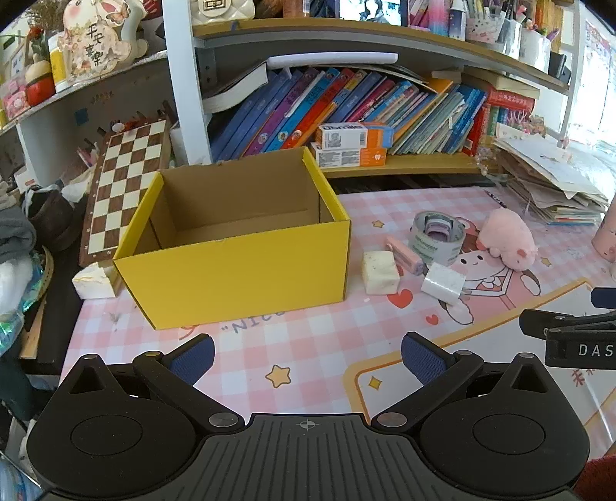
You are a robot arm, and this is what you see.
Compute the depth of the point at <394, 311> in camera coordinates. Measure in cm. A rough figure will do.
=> That's 34 cm.
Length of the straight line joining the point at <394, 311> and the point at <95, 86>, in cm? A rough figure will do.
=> Roughly 87 cm in a straight line.
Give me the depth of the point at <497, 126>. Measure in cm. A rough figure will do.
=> Somewhere near 56 cm.
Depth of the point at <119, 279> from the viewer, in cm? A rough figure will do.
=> The camera is 37 cm from the point at <119, 279>.
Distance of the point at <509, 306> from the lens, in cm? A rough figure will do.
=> Looks like 33 cm.
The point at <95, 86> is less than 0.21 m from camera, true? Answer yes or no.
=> no
